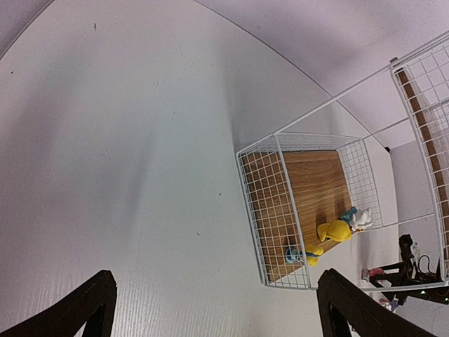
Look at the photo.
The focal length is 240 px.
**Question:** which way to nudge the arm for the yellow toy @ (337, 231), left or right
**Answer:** Going by the photo, right.

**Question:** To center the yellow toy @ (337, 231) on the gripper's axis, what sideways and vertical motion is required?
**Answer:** The gripper should go 7.8 in right and 6.4 in down.

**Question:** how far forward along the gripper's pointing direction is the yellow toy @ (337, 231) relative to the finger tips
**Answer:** 8.3 in from the fingertips.

